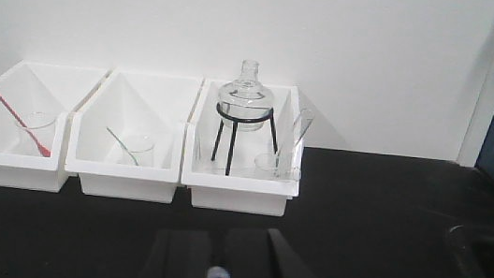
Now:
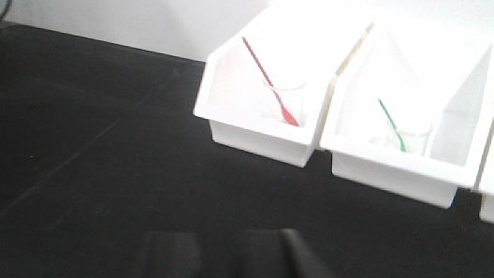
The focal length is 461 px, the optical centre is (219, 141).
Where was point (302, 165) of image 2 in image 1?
[57, 190]
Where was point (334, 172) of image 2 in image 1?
[85, 192]
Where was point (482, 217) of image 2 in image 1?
[193, 204]
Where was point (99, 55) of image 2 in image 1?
out of view
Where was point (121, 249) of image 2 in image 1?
out of view
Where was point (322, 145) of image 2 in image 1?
[66, 169]
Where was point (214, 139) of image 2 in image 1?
out of view
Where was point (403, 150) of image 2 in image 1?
[136, 165]
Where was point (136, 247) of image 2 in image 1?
out of view
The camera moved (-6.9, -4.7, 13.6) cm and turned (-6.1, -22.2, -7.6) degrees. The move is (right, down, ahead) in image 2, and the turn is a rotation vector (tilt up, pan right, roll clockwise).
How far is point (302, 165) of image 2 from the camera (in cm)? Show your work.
Same point in image 1: (57, 190)
Lens distortion: small
Corrected for the turn = (57, 190) rotated by (6.1, 22.2, 7.6) degrees = (240, 130)
Shift in x = 240 − 302 = -62 px
Pixels from centre = 240 − 219 = 21 px
Depth = (focal length × move right − pixels from centre × move ahead) ÷ shift = (461 × (-6.9) − 21 × 13.6) ÷ (-62) = (-3180.9 − 285.6) ÷ (-62) = -3466.5 ÷ (-62) = 55.9 cm
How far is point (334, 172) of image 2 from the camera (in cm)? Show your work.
Same point in image 1: (85, 192)
Lens distortion: small
Corrected for the turn = (85, 192) rotated by (6.1, 22.2, 7.6) degrees = (265, 136)
Shift in x = 265 − 334 = -69 px
Pixels from centre = 265 − 219 = 46 px
Depth = (focal length × move right − pixels from centre × move ahead) ÷ shift = (461 × (-6.9) − 46 × 13.6) ÷ (-69) = (-3180.9 − 625.6) ÷ (-69) = -3806.5 ÷ (-69) = 55.2 cm
